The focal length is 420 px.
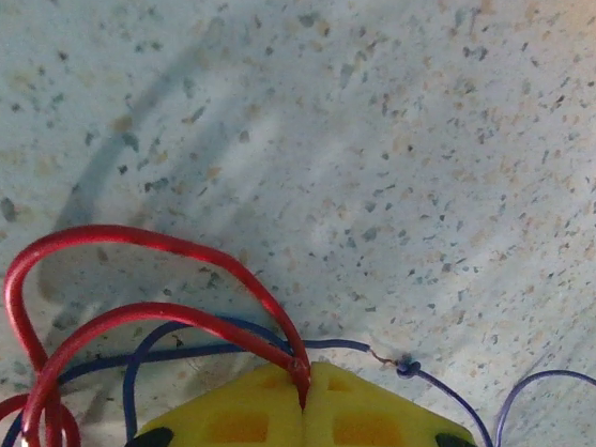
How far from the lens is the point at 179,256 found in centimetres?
7.9

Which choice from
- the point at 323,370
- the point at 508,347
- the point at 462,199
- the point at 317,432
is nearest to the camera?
the point at 317,432

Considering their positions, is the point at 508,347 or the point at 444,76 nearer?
the point at 444,76

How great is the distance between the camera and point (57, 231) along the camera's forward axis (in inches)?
2.65

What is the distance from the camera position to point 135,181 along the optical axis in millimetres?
70

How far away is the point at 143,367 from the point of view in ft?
0.276

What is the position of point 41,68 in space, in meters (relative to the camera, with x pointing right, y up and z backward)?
(-0.037, 0.022, -0.059)

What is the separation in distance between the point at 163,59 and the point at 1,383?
6.4 centimetres

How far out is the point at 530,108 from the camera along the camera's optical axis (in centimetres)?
10.2

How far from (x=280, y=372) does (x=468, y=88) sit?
73mm

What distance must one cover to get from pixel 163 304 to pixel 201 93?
3.8cm

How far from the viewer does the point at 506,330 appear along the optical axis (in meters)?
0.135

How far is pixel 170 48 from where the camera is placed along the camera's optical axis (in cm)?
6.5

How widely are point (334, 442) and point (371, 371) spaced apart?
0.057 meters

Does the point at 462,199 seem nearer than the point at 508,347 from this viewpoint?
Yes

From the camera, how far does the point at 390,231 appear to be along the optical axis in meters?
0.098

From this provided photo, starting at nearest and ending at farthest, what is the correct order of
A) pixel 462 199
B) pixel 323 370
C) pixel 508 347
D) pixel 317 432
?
pixel 317 432 → pixel 323 370 → pixel 462 199 → pixel 508 347

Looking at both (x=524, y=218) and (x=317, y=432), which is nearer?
(x=317, y=432)

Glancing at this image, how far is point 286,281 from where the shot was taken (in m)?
0.091

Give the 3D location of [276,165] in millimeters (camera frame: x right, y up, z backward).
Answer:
(-4, 11, -80)

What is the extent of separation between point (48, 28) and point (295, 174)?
0.150ft

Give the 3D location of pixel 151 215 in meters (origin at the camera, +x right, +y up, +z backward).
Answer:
(-0.026, 0.001, -0.074)

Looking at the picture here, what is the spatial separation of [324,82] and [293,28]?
0.011 metres
